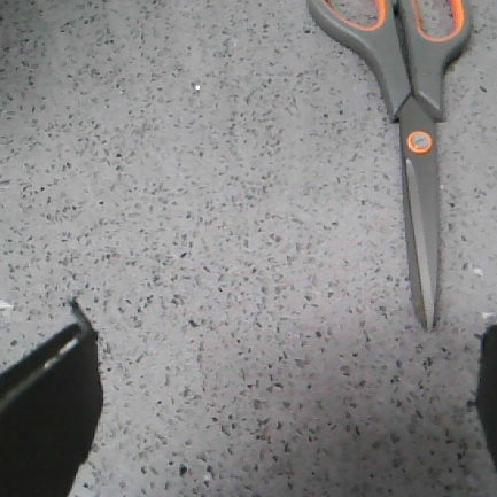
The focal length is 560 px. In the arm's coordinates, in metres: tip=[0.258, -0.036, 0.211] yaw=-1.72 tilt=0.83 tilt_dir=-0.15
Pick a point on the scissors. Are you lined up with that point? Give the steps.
Scissors: at (410, 67)
Going straight down, the gripper lands at: (302, 419)
Offset right in the image ≈ 0.055 m
Offset up in the image ≈ 0.152 m
Image right, in the arm's axes = (cos(yaw), sin(yaw)) = (cos(-1.72), sin(-1.72)) = (-0.149, -0.989)
Image up, in the arm's axes = (-sin(yaw), cos(yaw)) = (0.989, -0.149)
Move = offset right · image right + offset up · image up = 0.055 · (-0.149, -0.989) + 0.152 · (0.989, -0.149) = (0.142, -0.077) m
Target = tip + move = (0.258, -0.036) + (0.142, -0.077) = (0.400, -0.113) m
Length of the move = √(0.142² + (-0.077)²) = 0.162 m
Lined up (within 0.02 m)? 0.162 ≥ 0.02, so no
